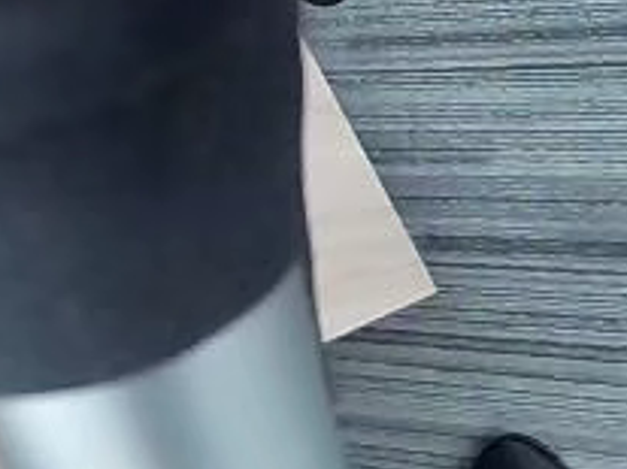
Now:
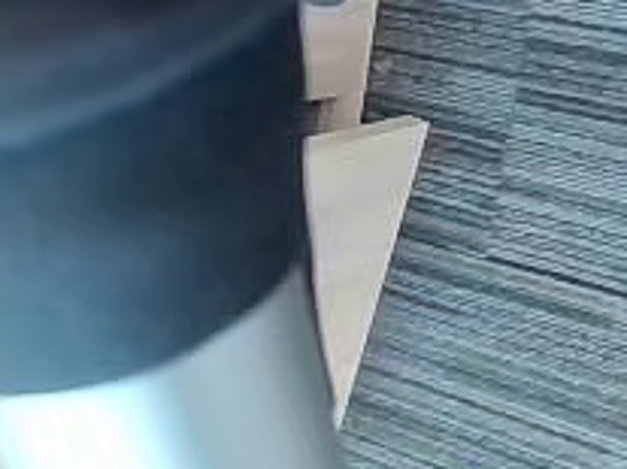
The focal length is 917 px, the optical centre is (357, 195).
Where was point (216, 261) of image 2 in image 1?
on the gripper
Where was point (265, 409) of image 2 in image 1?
on the gripper
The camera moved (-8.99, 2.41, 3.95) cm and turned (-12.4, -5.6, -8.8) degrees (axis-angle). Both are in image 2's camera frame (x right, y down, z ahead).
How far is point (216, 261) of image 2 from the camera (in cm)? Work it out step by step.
Match in image 1: it moves with the camera, so can't triangulate
Depth ≈ 5.3 cm
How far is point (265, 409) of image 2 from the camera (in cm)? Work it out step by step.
Match in image 1: it moves with the camera, so can't triangulate
Depth ≈ 5.9 cm
